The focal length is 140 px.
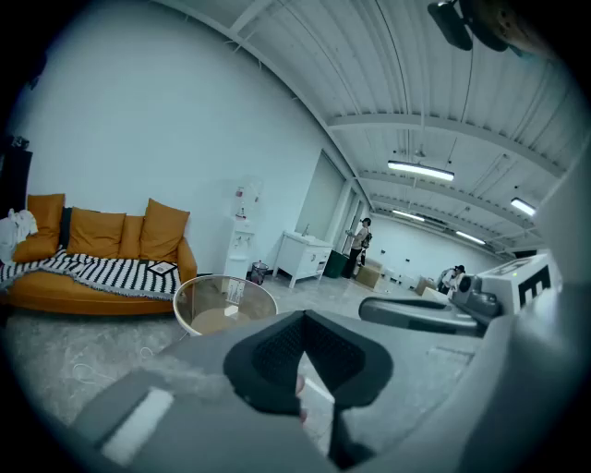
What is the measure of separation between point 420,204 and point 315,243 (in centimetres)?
400.2

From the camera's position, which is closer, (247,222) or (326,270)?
(247,222)

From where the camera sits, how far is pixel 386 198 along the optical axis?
167.84 inches

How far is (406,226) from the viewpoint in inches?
180.06

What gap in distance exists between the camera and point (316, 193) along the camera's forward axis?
2.71 meters

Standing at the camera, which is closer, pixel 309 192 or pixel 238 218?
pixel 238 218

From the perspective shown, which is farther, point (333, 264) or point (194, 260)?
point (333, 264)

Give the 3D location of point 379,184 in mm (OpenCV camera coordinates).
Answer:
(2328, -1619, 3554)

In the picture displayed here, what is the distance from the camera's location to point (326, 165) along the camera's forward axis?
269.2cm

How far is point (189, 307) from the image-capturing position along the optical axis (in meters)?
0.71

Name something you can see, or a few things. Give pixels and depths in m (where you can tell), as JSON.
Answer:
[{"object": "round table", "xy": [189, 297], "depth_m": 0.736}, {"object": "orange sofa", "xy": [112, 236]}]

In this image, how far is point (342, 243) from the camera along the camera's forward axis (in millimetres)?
4248

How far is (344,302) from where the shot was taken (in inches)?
82.80

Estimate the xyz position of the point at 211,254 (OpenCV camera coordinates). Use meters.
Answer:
(-1.000, 0.163, 1.420)

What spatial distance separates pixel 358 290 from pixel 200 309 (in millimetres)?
2859

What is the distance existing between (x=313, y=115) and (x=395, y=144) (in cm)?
147.1

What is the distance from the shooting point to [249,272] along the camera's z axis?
1912mm

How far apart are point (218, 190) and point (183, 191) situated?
349 mm
